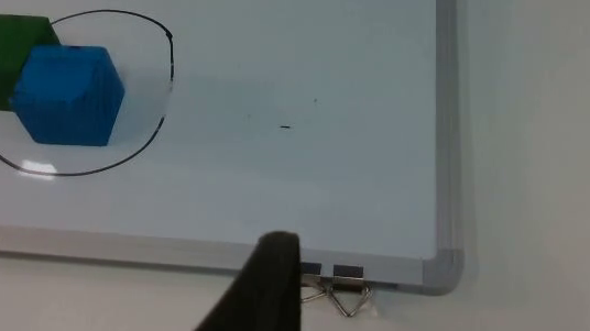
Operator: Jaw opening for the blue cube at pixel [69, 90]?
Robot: around 7.3 cm
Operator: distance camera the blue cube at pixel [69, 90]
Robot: around 42.7 cm
